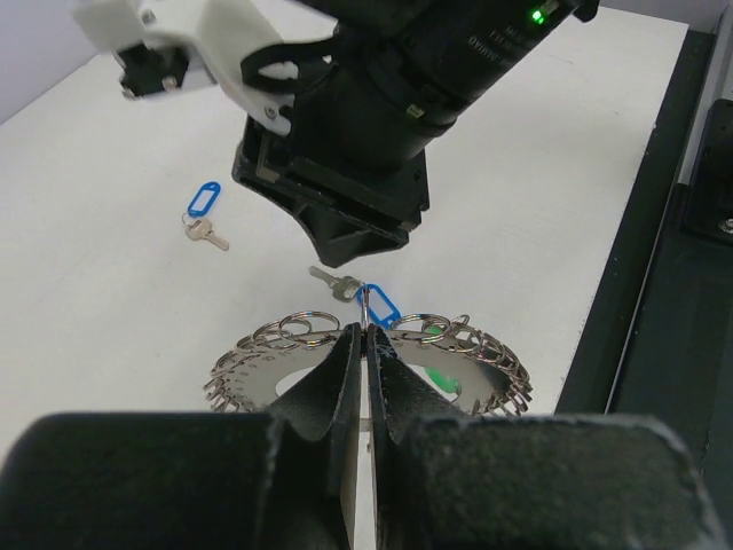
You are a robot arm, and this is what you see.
Q1. ok so the spot at pixel (x=269, y=93) and the spot at pixel (x=112, y=92), which one is further away from the camera in this shot
Use a full sentence.
A1. Of the two, the spot at pixel (x=269, y=93) and the spot at pixel (x=112, y=92), the farther is the spot at pixel (x=112, y=92).

Q2. ok so the spot at pixel (x=235, y=203) and the spot at pixel (x=143, y=329), which one is further away from the camera in this shot
Use a full sentence.
A2. Of the two, the spot at pixel (x=235, y=203) and the spot at pixel (x=143, y=329), the farther is the spot at pixel (x=235, y=203).

Q3. Could you tell me how far apart the spot at pixel (x=269, y=93) and the spot at pixel (x=235, y=203) really are? Use a full sentence.
A3. distance from the spot at pixel (x=269, y=93) to the spot at pixel (x=235, y=203) is roughly 285 millimetres

Q4. Estimate how far from the lens the spot at pixel (x=710, y=136) is. Use a full sentence.
A4. From the look of it, the spot at pixel (x=710, y=136) is 444 millimetres from the camera.

Q5. What distance is the spot at pixel (x=538, y=169) from the camera at? Use a full sentence.
A5. The spot at pixel (x=538, y=169) appears at a camera distance of 460 millimetres.

Q6. please estimate depth for the spot at pixel (x=548, y=197)
Use a full sentence.
A6. In camera coordinates, the spot at pixel (x=548, y=197) has a depth of 440 millimetres.

